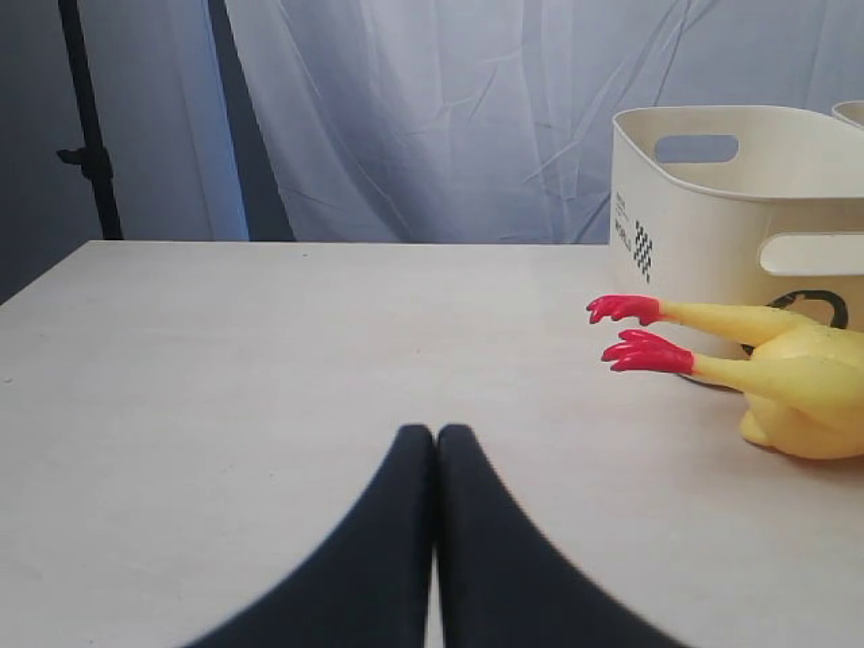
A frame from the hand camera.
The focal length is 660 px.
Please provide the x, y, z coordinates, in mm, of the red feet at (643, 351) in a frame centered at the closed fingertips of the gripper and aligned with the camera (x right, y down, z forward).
(111, -1, 233)

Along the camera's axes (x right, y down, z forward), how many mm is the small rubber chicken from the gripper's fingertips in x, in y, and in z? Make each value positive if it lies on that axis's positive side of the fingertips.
(192, 14, 232)

